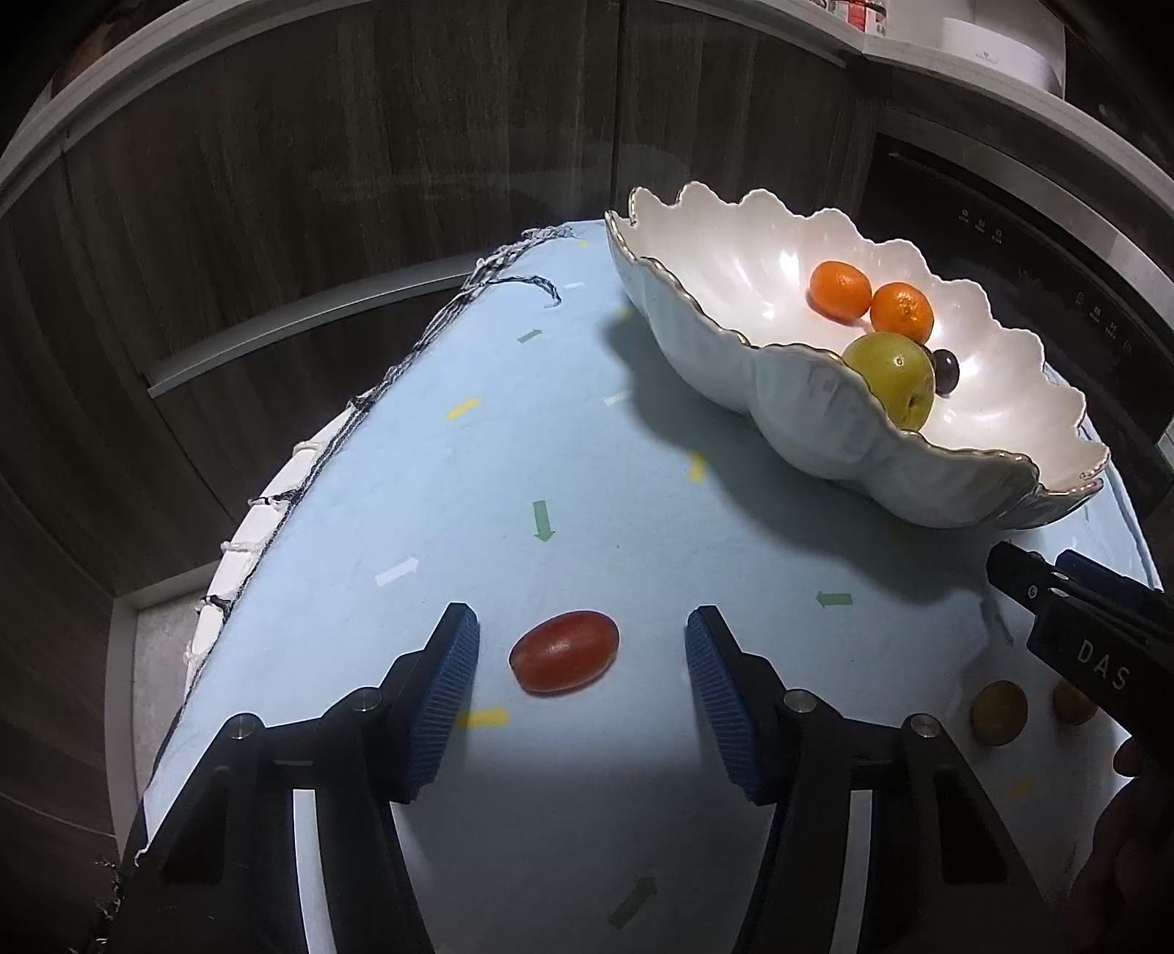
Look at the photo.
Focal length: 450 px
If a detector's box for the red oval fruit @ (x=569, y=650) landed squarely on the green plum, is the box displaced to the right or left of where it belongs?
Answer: right
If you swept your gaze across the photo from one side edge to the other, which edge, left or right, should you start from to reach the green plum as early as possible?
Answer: right
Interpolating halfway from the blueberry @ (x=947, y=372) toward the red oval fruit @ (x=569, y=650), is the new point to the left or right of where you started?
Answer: left
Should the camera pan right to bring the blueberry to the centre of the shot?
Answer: yes
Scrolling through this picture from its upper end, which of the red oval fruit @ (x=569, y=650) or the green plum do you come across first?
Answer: the green plum
